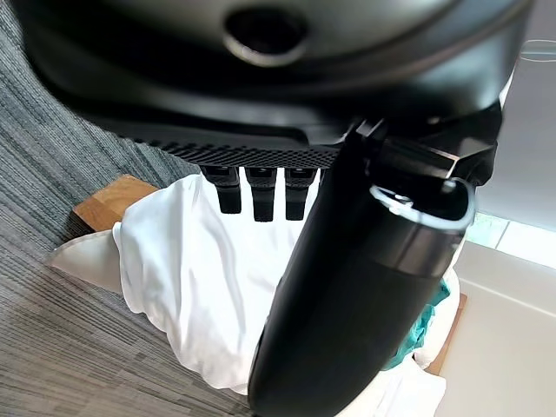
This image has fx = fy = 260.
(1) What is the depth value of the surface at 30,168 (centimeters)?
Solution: 57.0 cm
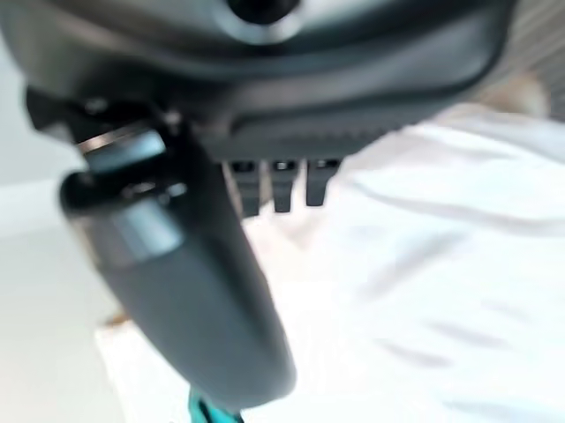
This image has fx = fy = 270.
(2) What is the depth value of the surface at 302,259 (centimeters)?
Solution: 21.8 cm
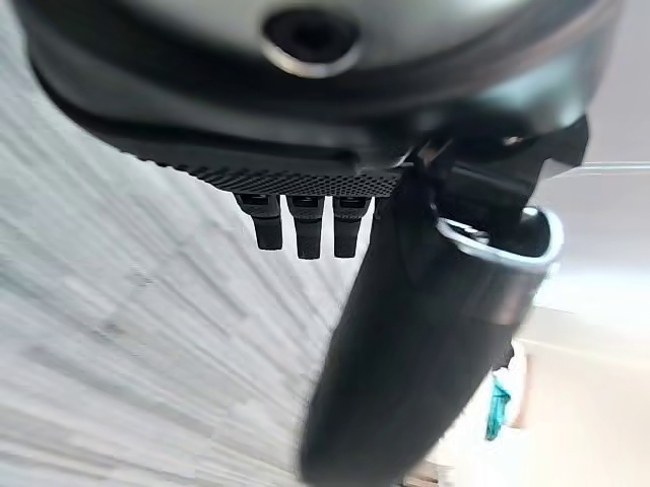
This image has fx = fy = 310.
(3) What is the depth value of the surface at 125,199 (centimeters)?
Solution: 67.7 cm
